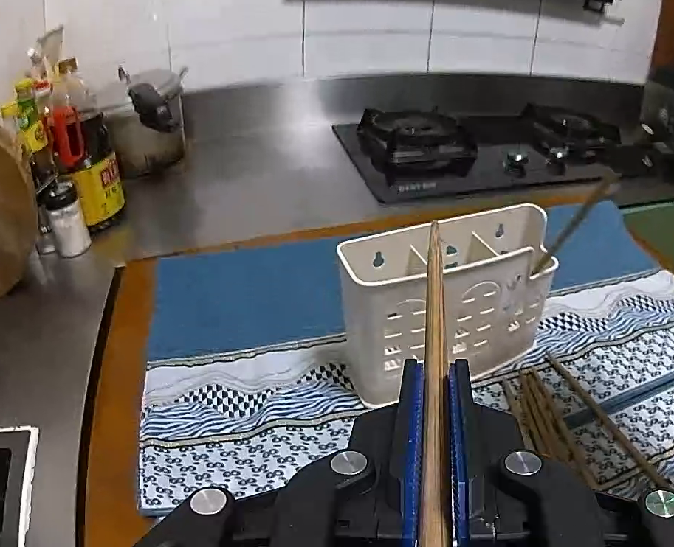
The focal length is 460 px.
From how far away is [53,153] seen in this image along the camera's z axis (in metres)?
0.645

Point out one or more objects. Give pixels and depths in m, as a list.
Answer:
- patterned cloth (256,445): 0.371 m
- white holder (384,312): 0.333 m

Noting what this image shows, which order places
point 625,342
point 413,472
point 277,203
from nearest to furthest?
point 413,472
point 625,342
point 277,203

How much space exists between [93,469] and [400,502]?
401 millimetres

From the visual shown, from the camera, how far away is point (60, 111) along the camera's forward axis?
59.9 centimetres

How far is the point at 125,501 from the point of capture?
0.329m

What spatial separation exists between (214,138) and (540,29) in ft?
3.085

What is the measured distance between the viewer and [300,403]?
407 millimetres

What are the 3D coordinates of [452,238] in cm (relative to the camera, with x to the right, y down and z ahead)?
(10.1, -3.1, 39.0)

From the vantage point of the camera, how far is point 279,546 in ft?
0.214

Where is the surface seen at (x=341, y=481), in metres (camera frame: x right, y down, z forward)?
(-0.001, 0.039, 0.080)

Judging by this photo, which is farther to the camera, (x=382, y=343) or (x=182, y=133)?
(x=182, y=133)

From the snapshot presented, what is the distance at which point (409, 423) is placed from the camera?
0.323 ft

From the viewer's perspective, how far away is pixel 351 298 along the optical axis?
34.2cm

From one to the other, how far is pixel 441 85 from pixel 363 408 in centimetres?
96.6

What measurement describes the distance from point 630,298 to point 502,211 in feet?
0.810

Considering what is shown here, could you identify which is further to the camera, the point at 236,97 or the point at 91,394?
the point at 236,97

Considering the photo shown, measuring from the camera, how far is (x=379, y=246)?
369mm
